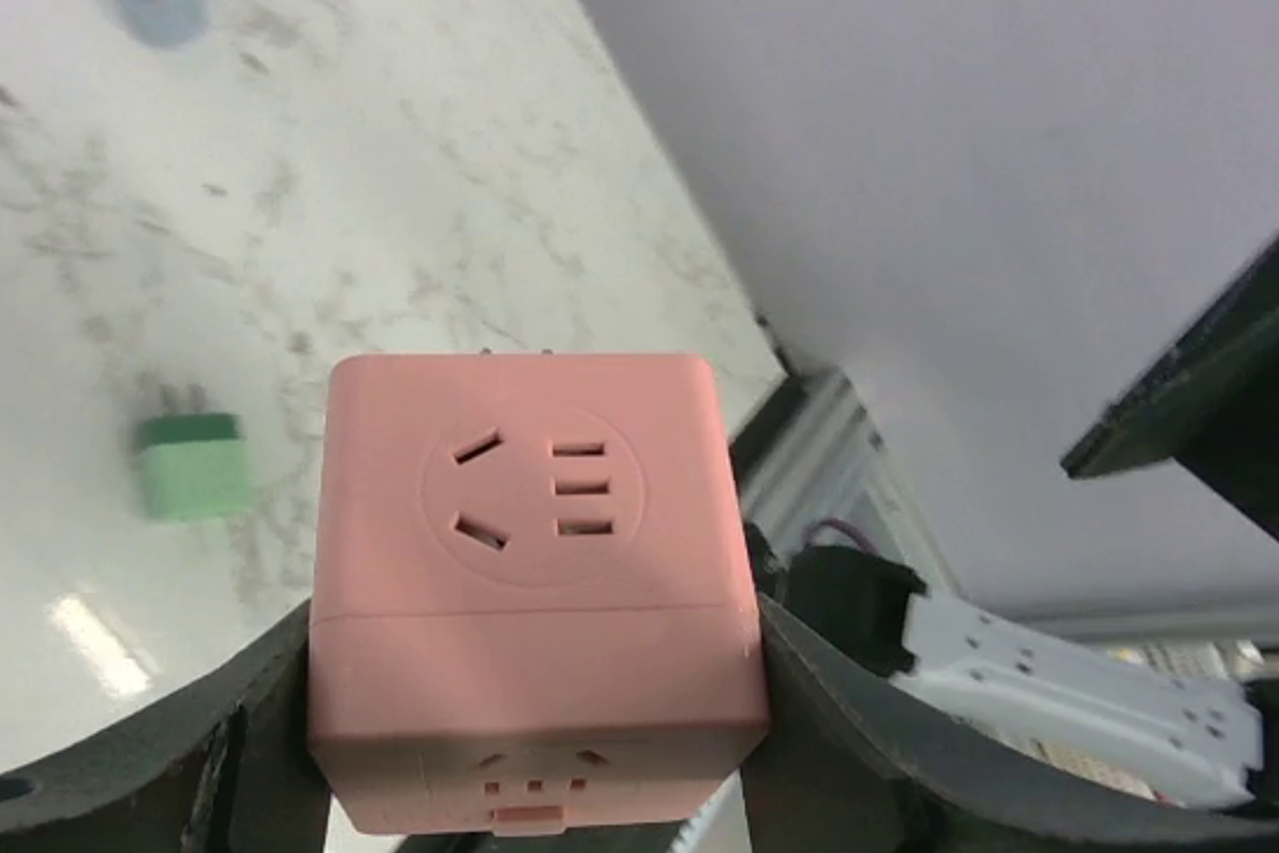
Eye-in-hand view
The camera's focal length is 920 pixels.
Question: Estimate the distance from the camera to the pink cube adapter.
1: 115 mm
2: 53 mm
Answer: 1: 115 mm

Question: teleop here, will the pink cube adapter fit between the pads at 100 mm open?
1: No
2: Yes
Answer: 2: Yes

